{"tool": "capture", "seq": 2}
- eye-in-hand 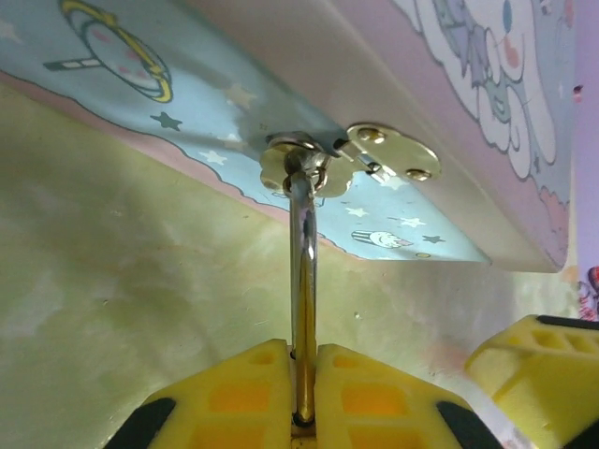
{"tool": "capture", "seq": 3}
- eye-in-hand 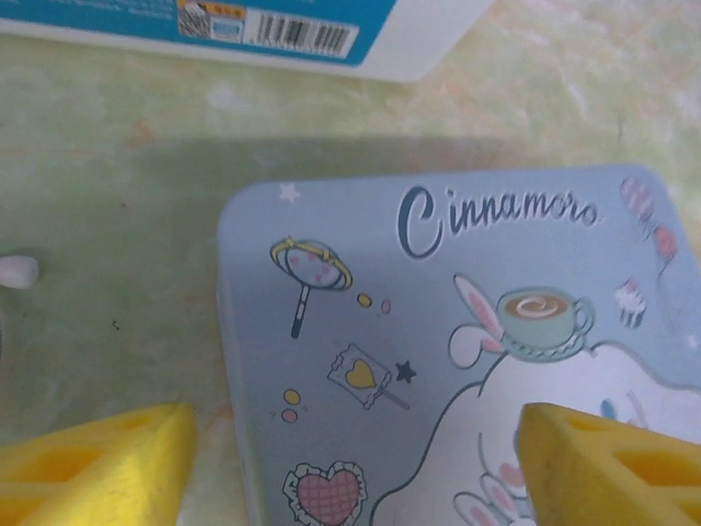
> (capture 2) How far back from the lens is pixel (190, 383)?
roughly 7.0 centimeters
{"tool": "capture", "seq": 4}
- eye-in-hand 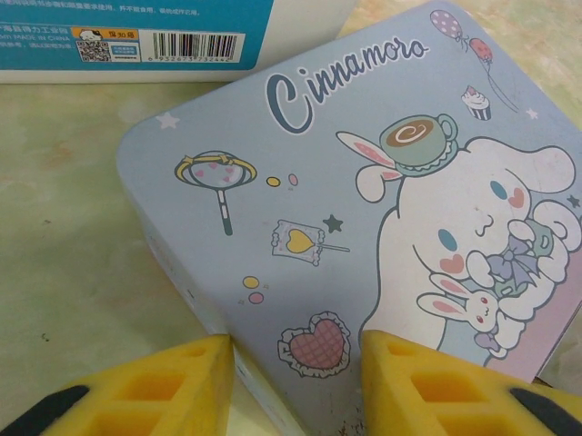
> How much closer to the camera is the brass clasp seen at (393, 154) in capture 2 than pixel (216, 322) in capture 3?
10.8 centimeters
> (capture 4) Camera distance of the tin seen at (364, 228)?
roughly 11.1 centimeters
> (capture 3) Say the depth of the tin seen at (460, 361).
roughly 12.0 centimeters
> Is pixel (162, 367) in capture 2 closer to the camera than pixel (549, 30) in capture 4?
yes
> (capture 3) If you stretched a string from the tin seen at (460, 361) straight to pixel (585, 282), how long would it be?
roughly 5.8 centimeters
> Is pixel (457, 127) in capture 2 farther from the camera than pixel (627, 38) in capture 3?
no
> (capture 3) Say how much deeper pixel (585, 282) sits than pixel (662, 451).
roughly 7.4 centimeters
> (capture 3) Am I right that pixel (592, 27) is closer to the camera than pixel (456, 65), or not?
no
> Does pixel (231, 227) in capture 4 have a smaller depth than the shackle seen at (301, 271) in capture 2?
no
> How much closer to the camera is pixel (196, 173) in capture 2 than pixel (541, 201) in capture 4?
3.1 centimeters
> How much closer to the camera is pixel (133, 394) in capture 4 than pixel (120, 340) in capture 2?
2.2 centimeters
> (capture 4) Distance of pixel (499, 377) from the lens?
roughly 6.8 centimeters
